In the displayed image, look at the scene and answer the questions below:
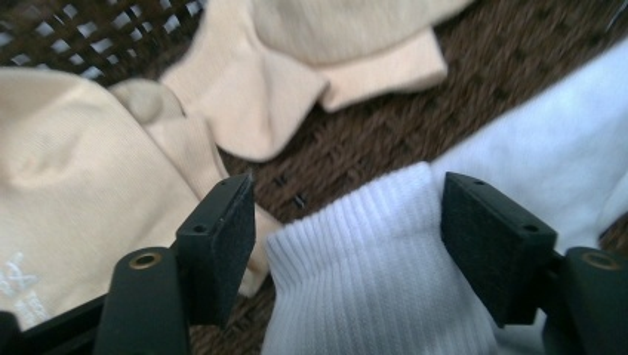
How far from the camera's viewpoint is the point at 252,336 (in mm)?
117

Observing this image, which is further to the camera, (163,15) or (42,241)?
(163,15)

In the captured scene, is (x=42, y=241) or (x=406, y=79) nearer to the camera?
(x=42, y=241)

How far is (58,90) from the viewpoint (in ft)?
0.428

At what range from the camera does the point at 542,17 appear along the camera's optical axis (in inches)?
6.01

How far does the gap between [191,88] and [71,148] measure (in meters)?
0.053

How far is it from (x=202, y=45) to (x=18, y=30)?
0.065 meters

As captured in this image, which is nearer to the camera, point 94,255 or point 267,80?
point 94,255

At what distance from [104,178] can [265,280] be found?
2.79 inches

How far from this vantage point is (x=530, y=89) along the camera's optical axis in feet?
0.465

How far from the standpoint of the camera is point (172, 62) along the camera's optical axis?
15.7cm

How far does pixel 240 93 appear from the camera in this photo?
0.468 feet

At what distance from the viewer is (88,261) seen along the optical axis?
0.110 metres

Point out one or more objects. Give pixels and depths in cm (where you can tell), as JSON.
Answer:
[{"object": "beige sock", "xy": [82, 200], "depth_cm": 11.4}, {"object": "white sock", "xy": [371, 281]}]

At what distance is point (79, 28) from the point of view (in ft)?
0.433

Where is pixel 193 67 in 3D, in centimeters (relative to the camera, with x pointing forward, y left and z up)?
(14.7, 5.6, 5.1)

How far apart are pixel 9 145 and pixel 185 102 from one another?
0.066 m

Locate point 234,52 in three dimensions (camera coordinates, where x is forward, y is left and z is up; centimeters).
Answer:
(14.8, 3.7, 5.8)
